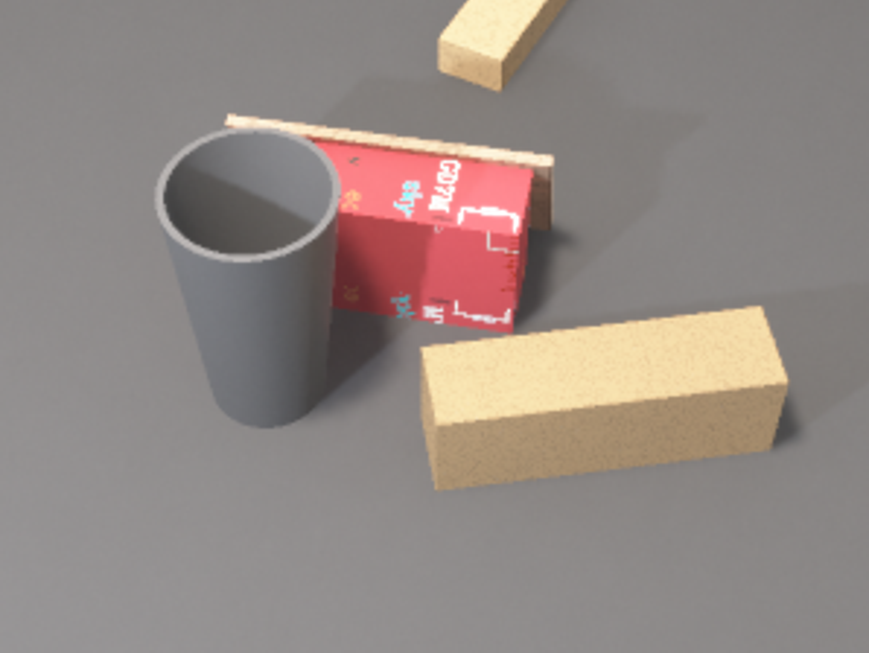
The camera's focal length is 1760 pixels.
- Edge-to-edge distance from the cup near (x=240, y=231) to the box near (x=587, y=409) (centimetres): 3.8
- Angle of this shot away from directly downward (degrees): 39
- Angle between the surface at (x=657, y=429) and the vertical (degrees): 0
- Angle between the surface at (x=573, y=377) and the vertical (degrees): 90
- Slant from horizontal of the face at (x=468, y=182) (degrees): 0
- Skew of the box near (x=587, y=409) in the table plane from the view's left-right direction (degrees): 9
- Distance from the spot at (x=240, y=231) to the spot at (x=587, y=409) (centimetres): 15.2
